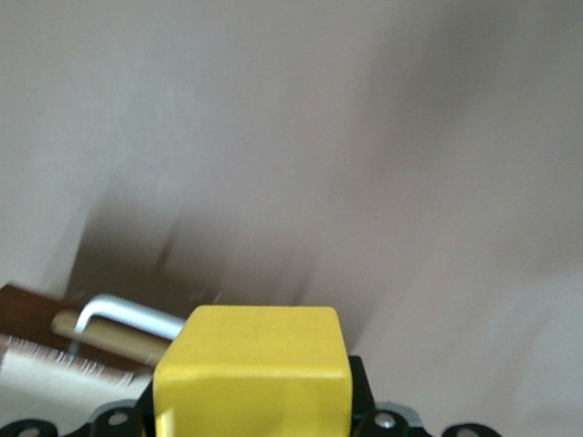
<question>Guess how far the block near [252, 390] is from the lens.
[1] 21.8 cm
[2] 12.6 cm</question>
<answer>[2]</answer>
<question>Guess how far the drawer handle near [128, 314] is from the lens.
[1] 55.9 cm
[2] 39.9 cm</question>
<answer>[2]</answer>
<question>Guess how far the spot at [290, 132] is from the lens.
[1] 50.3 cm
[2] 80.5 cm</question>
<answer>[1]</answer>
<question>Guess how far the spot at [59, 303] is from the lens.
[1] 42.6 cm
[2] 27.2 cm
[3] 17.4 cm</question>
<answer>[1]</answer>
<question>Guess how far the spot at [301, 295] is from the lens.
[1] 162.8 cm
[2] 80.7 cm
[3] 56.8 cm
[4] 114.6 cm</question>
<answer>[3]</answer>
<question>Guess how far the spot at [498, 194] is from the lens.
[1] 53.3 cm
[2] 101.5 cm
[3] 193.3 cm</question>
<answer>[1]</answer>
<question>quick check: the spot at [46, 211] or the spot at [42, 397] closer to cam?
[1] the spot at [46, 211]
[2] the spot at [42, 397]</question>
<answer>[2]</answer>
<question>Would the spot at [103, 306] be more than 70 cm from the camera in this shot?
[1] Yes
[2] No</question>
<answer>[2]</answer>
